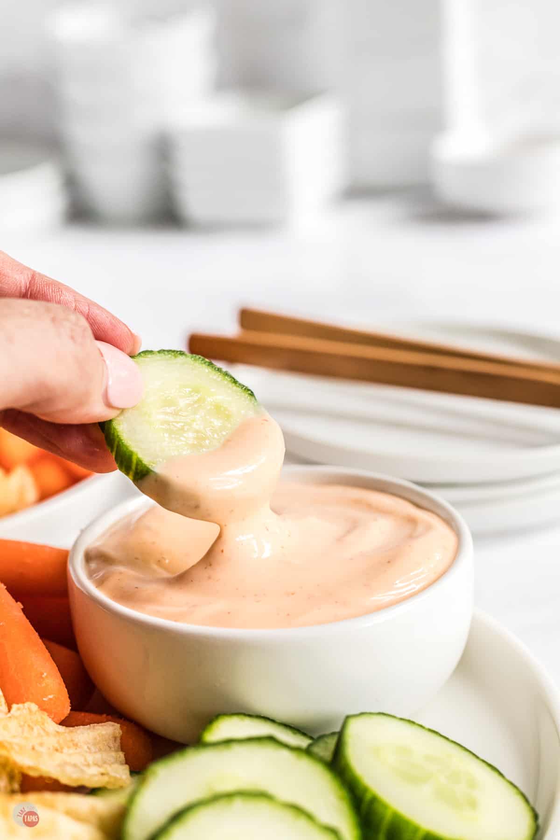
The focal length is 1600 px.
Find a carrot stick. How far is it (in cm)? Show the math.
Pixel: (129, 737)
Endpoints: (71, 711), (152, 754)
Size in the image = sqrt((152 - 71)^2 + (754 - 711)^2) = 92 px
Real size ≈ 2.0 cm
Depth = focal length * real size / size in the image = 1600 * 2.0 / 92 = 34.8 cm
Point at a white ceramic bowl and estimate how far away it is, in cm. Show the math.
Pixel: (277, 658)
Endpoints: (86, 664), (468, 624)
Size in the image = sqrt((468 - 86)^2 + (664 - 624)^2) = 384 px
Real size ≈ 8.3 cm
Depth = focal length * real size / size in the image = 1600 * 8.3 / 384 = 34.6 cm
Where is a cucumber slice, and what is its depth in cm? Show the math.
Pixel: (176, 411)
Endpoints: (111, 451), (235, 379)
Size in the image = sqrt((235 - 111)^2 + (451 - 379)^2) = 143 px
Real size ≈ 3.3 cm
Depth = focal length * real size / size in the image = 1600 * 3.3 / 143 = 36.9 cm
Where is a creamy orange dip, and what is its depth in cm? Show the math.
Pixel: (264, 542)
Endpoints: (98, 540), (456, 548)
Size in the image = sqrt((456 - 98)^2 + (548 - 540)^2) = 358 px
Real size ≈ 8.0 cm
Depth = focal length * real size / size in the image = 1600 * 8.0 / 358 = 35.8 cm
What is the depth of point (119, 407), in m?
0.35
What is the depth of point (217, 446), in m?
0.36
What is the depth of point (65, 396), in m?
0.34
